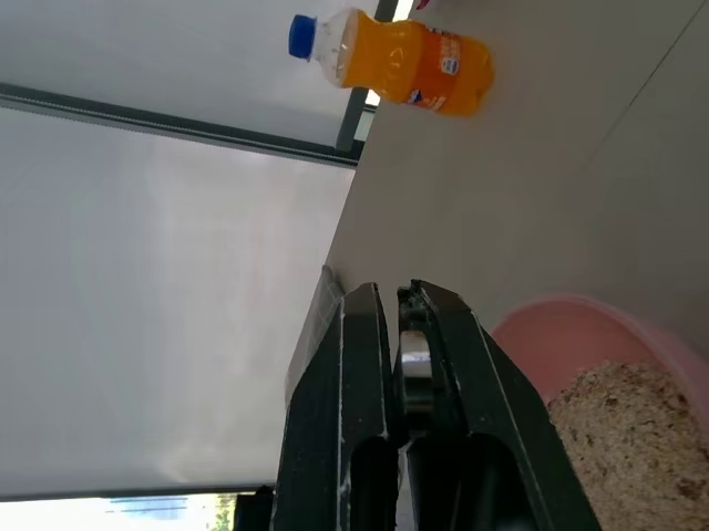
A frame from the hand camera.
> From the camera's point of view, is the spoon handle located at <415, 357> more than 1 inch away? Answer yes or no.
yes
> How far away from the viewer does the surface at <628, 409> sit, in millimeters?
Roughly 192 millimeters.
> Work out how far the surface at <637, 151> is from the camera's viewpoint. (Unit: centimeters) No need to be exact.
About 22 centimeters.
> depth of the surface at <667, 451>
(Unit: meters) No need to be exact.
Roughly 0.18 meters from the viewpoint.
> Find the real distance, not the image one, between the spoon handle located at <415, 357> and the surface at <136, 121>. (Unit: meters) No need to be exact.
Best guess: 0.82 meters.
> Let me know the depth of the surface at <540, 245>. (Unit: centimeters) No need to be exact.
The surface at <540, 245> sits about 28 centimeters away.
